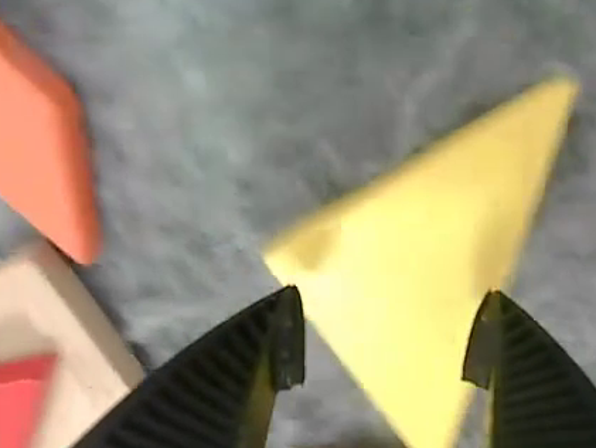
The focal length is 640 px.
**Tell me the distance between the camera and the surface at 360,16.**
From where the picture was taken, the surface at 360,16 is about 11.9 cm away.

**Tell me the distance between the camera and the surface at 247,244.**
From where the picture was taken, the surface at 247,244 is about 14.4 cm away.

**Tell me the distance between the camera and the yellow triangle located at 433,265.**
From where the picture was taken, the yellow triangle located at 433,265 is about 13.6 cm away.

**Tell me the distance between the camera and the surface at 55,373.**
From where the picture was taken, the surface at 55,373 is about 15.7 cm away.

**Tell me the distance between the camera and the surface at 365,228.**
From where the picture was taken, the surface at 365,228 is about 13.4 cm away.

